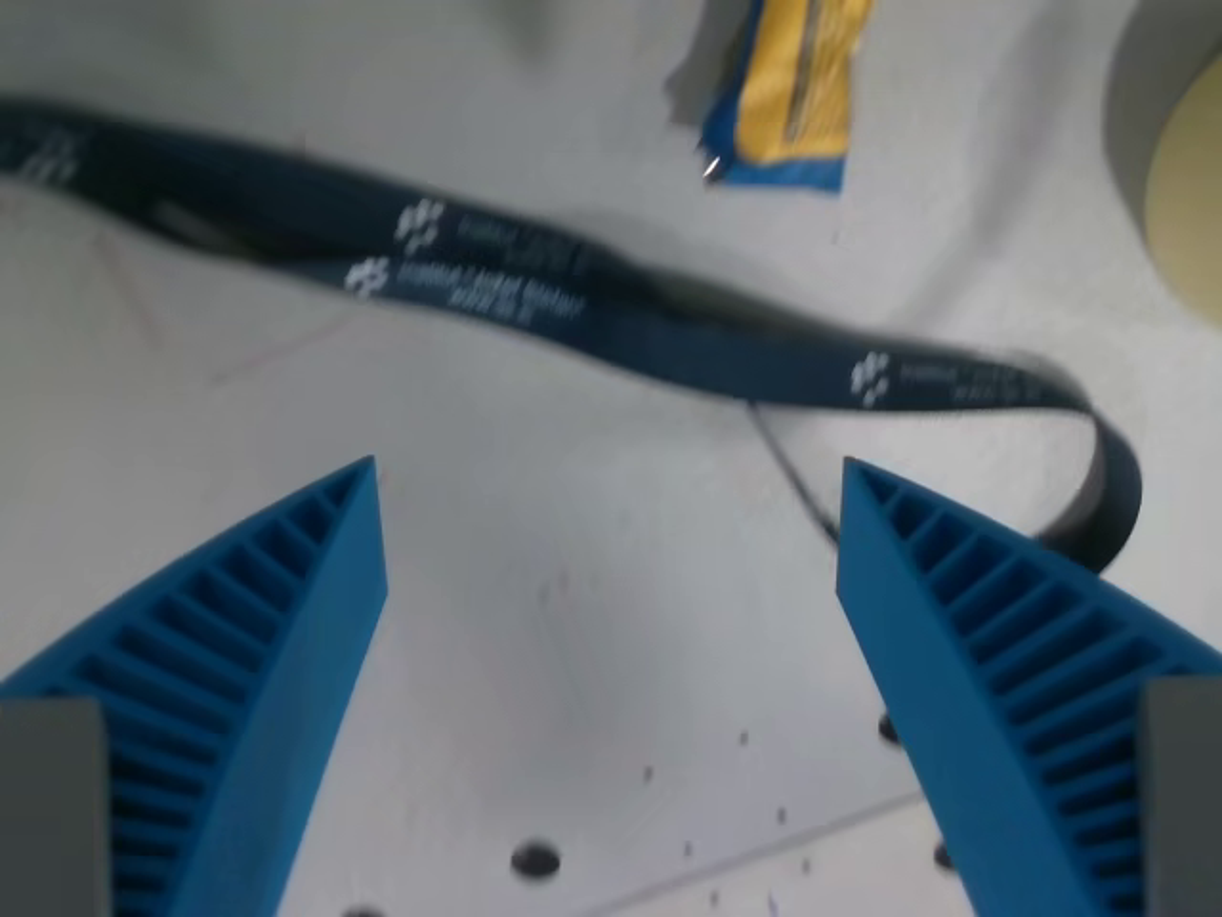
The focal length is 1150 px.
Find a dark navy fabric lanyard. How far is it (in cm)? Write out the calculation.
Location: (367, 237)
Edges: (49, 105), (1140, 495)
Size in pixels = √((1140 − 49)² + (495 − 105)²) = 1159 px
True size ≈ 33.2 cm
Depth = focal length × true size ÷ size in pixels = 1150 × 33.2 ÷ 1159 = 32.9 cm
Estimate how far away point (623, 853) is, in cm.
42.0
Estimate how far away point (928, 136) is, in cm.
32.1
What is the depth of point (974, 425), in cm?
35.5
